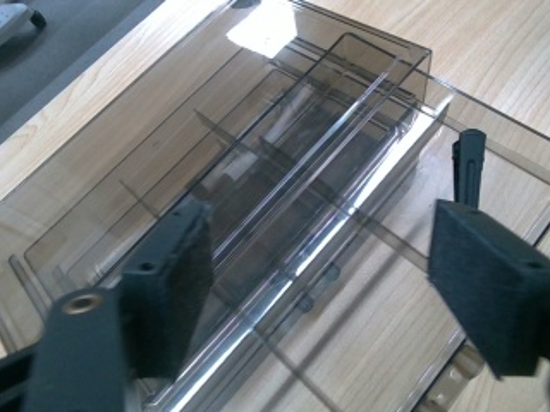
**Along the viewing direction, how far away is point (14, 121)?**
Point (14, 121) sits about 1307 millimetres away.

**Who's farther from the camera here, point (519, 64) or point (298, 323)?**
Point (519, 64), by depth.

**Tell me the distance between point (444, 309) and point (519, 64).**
About 201 millimetres apart.

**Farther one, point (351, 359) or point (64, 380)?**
Looks like point (351, 359).

